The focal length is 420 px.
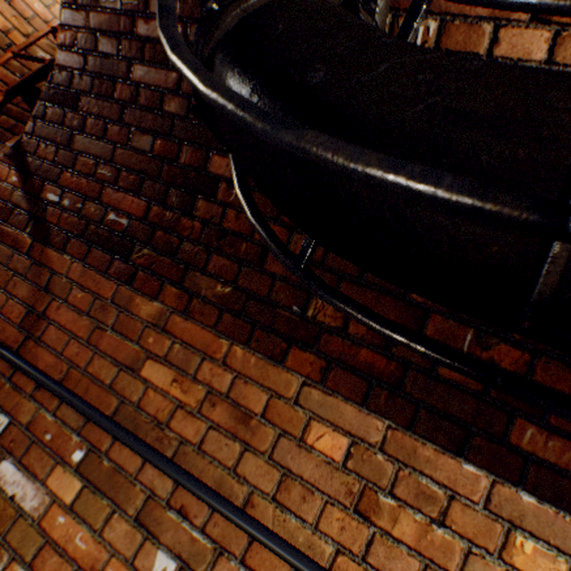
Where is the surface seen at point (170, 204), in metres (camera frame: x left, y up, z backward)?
(0.47, 0.34, -1.80)

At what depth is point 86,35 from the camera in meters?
2.00

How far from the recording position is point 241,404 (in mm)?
1497

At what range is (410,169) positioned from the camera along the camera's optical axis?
51 cm

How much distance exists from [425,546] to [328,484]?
31 centimetres

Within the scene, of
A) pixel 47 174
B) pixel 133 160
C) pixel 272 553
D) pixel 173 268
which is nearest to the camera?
pixel 272 553

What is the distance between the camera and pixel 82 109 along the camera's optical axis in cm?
208

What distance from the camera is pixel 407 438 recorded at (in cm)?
124

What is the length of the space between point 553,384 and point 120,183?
6.09 feet

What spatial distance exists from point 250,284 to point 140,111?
97cm

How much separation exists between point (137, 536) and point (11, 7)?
11.5 ft

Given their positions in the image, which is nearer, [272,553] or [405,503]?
[405,503]

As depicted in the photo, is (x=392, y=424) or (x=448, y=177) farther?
(x=392, y=424)

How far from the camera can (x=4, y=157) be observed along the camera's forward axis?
239 centimetres

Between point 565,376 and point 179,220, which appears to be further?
point 179,220

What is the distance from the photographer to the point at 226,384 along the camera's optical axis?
1540 mm

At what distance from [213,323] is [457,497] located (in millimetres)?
991

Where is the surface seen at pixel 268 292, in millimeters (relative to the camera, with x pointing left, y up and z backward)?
(54, -20, -1541)

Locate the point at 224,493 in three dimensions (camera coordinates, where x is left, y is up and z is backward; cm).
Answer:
(19, -66, -141)

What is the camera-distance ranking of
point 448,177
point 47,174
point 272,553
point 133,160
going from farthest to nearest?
point 47,174
point 133,160
point 272,553
point 448,177

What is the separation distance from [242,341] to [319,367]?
313mm

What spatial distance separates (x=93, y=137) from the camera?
6.74 ft

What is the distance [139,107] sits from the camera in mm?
1894
